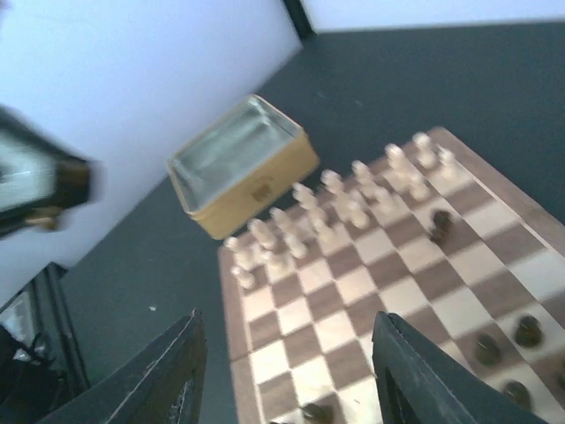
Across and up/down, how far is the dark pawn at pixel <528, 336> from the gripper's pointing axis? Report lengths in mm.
148 mm right, then 87 mm down
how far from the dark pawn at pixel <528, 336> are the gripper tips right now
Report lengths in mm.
192 mm
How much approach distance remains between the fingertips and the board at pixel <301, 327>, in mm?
155 mm
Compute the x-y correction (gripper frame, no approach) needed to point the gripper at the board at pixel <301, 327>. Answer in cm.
1.4 cm right, then 14.8 cm down
